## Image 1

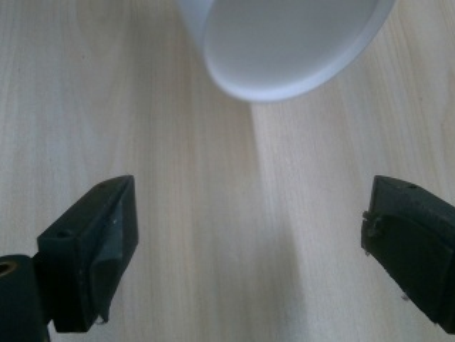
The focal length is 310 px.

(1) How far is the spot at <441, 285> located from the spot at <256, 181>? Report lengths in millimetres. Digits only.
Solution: 91
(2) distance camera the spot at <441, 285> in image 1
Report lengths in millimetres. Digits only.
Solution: 68
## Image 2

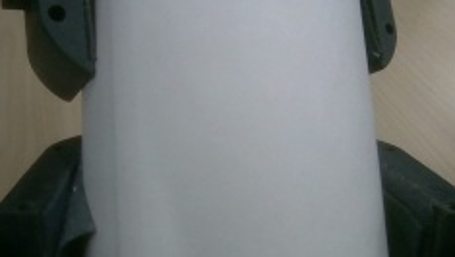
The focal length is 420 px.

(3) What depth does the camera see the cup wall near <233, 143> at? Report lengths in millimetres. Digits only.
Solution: 58
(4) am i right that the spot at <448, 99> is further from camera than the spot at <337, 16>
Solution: yes
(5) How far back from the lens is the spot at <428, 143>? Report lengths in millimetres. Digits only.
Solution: 275
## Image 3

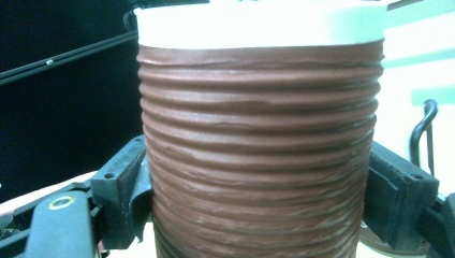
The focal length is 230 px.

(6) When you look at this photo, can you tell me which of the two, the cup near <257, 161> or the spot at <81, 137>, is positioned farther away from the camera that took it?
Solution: spot at <81, 137>
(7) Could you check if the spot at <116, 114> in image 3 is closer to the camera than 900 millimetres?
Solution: no
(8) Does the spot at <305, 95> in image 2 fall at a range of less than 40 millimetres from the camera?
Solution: no
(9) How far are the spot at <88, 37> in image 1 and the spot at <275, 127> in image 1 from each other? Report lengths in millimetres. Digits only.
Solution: 112
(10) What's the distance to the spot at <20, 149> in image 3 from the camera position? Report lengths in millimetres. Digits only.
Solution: 1017
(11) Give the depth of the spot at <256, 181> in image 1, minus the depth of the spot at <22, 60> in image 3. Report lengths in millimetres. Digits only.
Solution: -857
